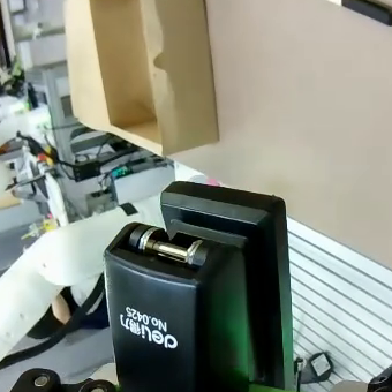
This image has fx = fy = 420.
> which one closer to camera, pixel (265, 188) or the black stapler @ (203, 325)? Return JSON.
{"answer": "black stapler @ (203, 325)"}
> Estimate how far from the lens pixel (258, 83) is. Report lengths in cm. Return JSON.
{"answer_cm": 45.9}
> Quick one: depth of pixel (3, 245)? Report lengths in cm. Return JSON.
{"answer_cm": 534.7}
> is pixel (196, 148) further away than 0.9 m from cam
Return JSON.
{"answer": false}
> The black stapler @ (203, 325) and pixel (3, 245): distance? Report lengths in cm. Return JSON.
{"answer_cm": 591.8}
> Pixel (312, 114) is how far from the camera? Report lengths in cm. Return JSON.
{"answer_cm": 40.2}
